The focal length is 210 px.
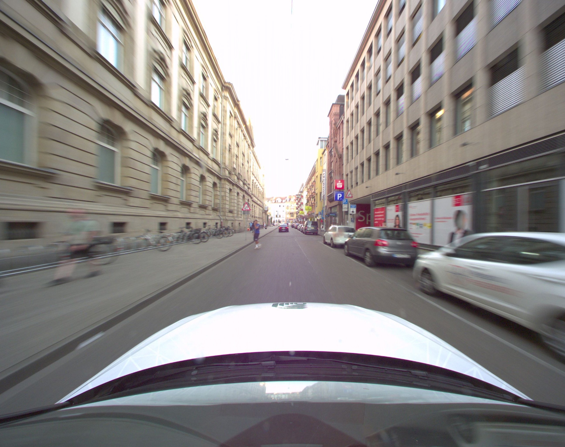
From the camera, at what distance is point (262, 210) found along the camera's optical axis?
70.3 metres

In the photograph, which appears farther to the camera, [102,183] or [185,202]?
[185,202]

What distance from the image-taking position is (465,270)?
374 cm

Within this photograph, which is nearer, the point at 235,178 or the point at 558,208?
the point at 558,208

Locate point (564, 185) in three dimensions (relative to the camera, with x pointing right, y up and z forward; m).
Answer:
(7.79, 1.00, 5.93)

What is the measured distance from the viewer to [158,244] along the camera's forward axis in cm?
1005

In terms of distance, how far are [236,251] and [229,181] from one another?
1659 centimetres

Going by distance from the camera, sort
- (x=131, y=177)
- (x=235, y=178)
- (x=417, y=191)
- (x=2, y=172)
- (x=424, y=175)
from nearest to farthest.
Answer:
(x=2, y=172), (x=131, y=177), (x=424, y=175), (x=417, y=191), (x=235, y=178)

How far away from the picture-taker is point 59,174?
692 centimetres

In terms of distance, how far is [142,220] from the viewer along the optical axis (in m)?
10.8

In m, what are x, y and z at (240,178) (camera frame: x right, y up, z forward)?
(-6.75, 6.39, 31.35)

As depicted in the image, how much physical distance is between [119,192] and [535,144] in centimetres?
1575

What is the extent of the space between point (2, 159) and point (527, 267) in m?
11.9

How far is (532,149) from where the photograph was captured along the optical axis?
22.0 ft

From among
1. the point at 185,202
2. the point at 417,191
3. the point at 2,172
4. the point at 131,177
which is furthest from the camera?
the point at 185,202

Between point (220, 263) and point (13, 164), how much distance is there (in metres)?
6.27

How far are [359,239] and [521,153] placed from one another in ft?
19.2

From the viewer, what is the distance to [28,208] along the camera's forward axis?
5.99 meters

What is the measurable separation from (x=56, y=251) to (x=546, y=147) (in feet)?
50.1

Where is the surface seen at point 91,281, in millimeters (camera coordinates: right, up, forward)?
(-4542, -1360, 4920)

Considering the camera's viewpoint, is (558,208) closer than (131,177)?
Yes

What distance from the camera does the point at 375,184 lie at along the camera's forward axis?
18.1 m

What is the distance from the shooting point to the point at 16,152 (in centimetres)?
638
